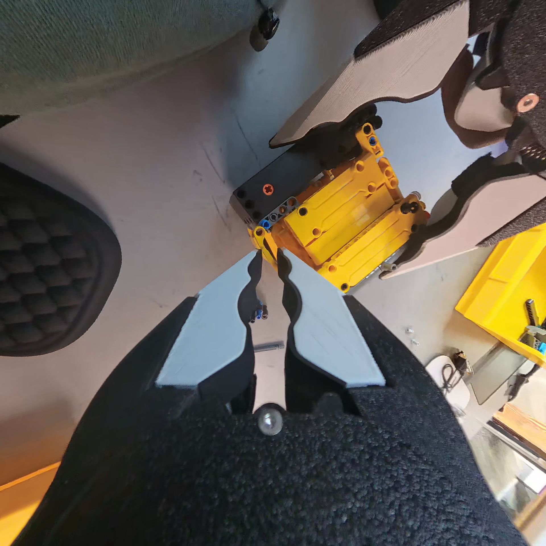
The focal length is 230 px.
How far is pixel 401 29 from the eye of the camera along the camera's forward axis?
0.09 m

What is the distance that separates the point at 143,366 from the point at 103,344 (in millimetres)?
179

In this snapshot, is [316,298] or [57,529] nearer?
[57,529]

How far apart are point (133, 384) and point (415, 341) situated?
0.37m

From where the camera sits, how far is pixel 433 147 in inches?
10.34

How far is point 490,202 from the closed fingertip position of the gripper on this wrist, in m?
0.12

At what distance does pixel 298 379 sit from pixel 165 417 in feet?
0.13

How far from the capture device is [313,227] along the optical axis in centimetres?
15.0

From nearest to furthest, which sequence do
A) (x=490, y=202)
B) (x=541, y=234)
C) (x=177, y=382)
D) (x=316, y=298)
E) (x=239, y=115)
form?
(x=177, y=382) < (x=316, y=298) < (x=490, y=202) < (x=239, y=115) < (x=541, y=234)

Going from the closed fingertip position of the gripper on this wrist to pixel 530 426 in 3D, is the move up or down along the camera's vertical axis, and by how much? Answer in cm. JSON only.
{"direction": "down", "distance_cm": 119.4}

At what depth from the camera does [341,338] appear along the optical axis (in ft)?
0.25

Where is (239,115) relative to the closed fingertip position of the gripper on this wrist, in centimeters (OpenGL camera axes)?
(-2.8, 11.8, -4.0)

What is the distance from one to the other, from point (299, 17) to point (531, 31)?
0.589ft

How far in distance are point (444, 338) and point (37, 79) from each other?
483 mm

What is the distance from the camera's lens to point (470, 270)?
1.108 feet

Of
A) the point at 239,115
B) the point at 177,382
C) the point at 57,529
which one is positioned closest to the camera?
the point at 57,529

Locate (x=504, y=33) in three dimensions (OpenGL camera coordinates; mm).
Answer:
(84, 87, -83)

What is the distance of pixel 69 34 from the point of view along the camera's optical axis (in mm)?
85

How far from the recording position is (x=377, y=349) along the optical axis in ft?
0.24

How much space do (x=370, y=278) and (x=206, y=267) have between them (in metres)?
0.19

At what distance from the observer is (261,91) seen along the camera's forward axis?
0.19 meters

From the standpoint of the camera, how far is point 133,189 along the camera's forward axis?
0.596 feet

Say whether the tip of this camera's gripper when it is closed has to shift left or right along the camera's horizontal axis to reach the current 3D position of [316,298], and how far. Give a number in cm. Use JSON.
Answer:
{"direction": "right", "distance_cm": 1.8}

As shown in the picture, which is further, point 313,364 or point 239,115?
point 239,115

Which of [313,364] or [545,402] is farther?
[545,402]

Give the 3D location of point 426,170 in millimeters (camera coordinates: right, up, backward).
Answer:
(179, 120, -268)

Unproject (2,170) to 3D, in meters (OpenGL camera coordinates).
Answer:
(-0.174, 0.066, -0.148)
